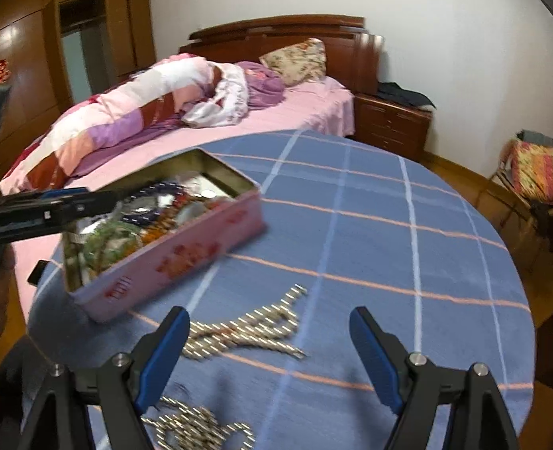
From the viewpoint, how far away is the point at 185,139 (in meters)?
0.835

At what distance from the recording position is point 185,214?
0.247 m

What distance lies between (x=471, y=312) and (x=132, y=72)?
3340 mm

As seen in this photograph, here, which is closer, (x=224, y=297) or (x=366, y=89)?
(x=224, y=297)

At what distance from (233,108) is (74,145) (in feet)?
2.147

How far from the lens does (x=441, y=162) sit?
1.622 meters

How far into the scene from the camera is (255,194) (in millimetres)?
219

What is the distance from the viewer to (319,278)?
0.201 m

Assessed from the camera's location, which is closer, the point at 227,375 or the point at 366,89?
the point at 227,375

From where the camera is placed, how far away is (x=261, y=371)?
14.3 cm

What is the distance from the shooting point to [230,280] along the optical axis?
7.95 inches

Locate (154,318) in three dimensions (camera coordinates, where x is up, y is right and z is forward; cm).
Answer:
(-7.5, -10.0, 17.1)

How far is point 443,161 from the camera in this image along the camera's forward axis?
1609mm

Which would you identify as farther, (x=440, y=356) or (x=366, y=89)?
(x=366, y=89)

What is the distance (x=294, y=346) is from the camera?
0.156 meters

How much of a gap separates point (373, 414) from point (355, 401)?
0.017 metres

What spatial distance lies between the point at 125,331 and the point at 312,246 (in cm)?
18.5

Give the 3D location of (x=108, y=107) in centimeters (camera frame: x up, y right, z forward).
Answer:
(48.5, -65.4, 71.8)

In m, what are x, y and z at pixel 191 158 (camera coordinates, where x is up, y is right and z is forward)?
(0.092, -0.114, 0.309)

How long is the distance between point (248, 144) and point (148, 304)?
0.291 m

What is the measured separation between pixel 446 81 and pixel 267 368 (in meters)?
2.039

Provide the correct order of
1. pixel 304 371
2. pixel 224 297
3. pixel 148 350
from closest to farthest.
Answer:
pixel 148 350
pixel 304 371
pixel 224 297

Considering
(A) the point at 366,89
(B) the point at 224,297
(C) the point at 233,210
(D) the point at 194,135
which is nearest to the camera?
(B) the point at 224,297
